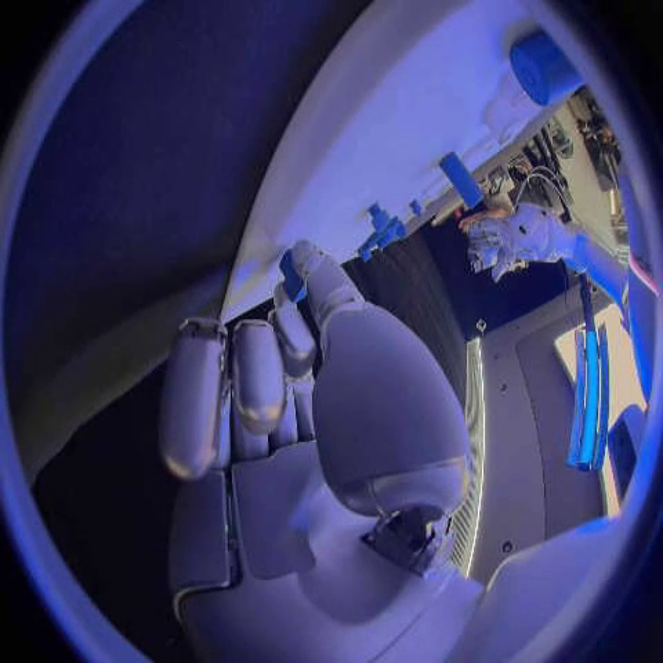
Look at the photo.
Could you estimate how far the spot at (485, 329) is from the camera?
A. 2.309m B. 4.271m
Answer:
A
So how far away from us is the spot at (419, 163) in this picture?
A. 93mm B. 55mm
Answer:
A
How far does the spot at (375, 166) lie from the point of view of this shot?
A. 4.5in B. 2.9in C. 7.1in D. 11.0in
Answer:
B
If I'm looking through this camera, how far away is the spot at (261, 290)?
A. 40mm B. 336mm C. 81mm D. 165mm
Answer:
D
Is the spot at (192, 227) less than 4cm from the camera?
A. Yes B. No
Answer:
B
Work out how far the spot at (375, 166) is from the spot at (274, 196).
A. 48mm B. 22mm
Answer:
A
